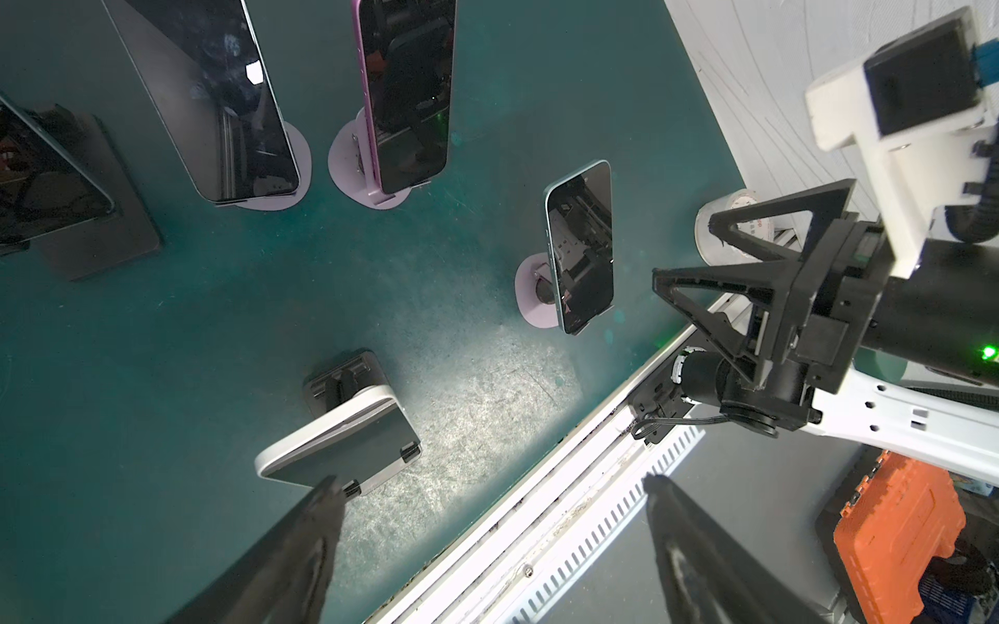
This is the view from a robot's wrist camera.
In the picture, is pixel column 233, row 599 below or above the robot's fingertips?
Below.

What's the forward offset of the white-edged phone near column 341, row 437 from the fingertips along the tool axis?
7.9 cm.

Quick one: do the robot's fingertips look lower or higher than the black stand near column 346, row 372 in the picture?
Lower.

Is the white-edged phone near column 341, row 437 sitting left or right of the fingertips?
Left.

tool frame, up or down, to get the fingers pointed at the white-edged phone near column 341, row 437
Down.

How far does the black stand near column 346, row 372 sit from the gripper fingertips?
27.6 cm.

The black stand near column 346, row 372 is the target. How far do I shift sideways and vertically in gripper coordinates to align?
Left by 13.5 cm; down by 11.9 cm.

